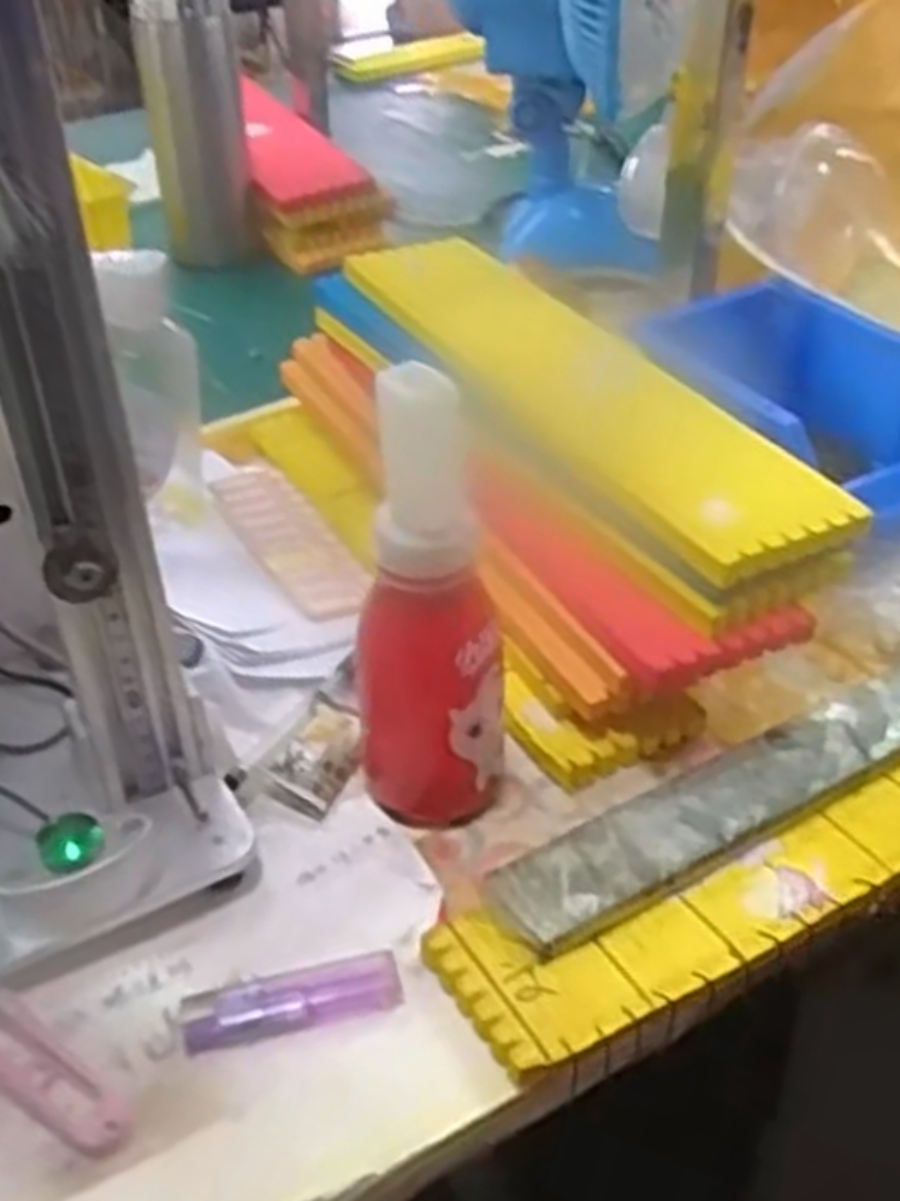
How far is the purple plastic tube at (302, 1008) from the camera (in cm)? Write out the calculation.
Endpoints: (177, 1028), (399, 974)
True size ≈ 8.2 cm
Size in the image = √((399 − 177)² + (1028 − 974)²) = 228 px
Focal length ≈ 1260 px
Distance = focal length × true size / size in the image = 1260 × 8.2 / 228 = 45.3 cm
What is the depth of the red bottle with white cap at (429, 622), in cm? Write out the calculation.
Endpoints: (432, 368), (429, 828)
True size ≈ 17.6 cm
Size in the image = √((432 − 429)² + (828 − 368)²) = 460 px
Distance = focal length × true size / size in the image = 1260 × 17.6 / 460 = 48.2 cm
